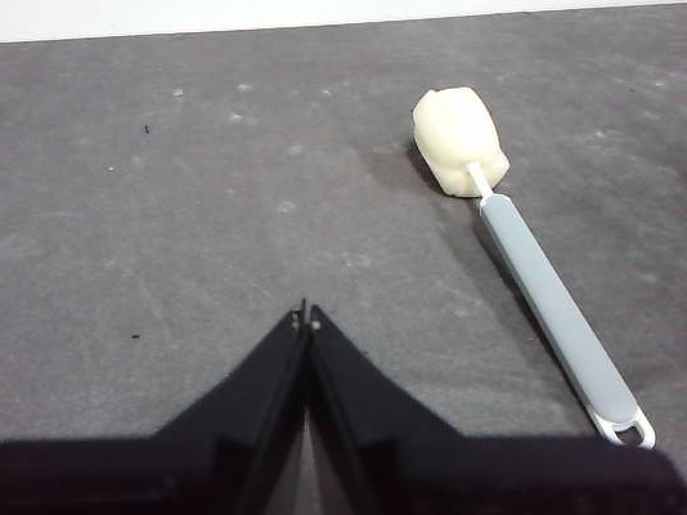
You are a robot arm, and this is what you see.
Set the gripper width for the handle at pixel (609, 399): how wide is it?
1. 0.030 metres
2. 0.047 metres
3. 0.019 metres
3. 0.019 metres
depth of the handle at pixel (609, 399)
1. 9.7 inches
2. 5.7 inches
1. 9.7 inches
